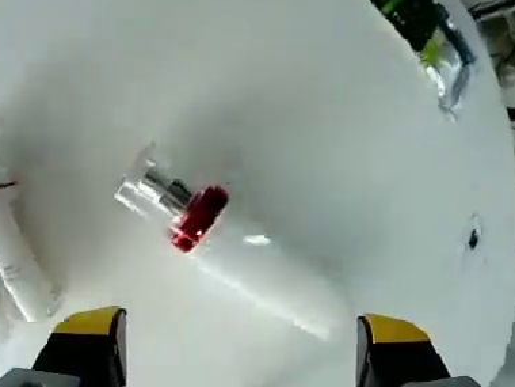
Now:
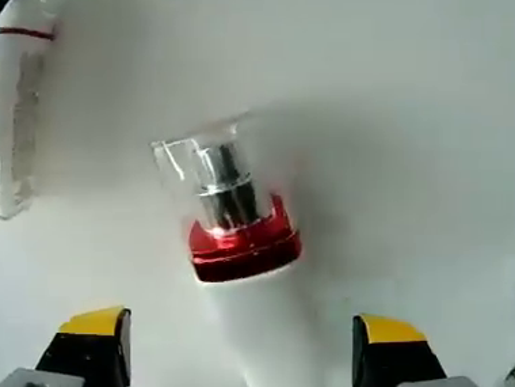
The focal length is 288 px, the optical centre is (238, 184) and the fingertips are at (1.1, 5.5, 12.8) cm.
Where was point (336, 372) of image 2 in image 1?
[346, 267]
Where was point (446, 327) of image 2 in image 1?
[411, 182]
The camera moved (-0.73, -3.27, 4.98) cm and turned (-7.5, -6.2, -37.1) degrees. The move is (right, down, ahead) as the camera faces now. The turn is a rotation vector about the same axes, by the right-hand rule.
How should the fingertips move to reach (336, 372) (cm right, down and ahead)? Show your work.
Same point in image 1: (346, 267)
Lens distortion: too large to triangulate
Estimated depth ≈ 15.5 cm
Right of the camera ≈ 6.6 cm
Down from the camera ≈ 12.6 cm
Offset = (right, down, depth) - fingertips = (6.6, 12.6, 15.5) - (1.1, 5.5, 12.8) = (5.5, 7.1, 2.7) cm
Between the fingers? no
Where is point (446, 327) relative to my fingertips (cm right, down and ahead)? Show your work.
Same point in image 1: (411, 182)
Lens distortion: too large to triangulate
Estimated depth ≈ 14.9 cm
Right of the camera ≈ 15.1 cm
Down from the camera ≈ 10.4 cm
Offset = (right, down, depth) - fingertips = (15.1, 10.4, 14.9) - (1.1, 5.5, 12.8) = (14.0, 4.9, 2.1) cm
Between the fingers? no
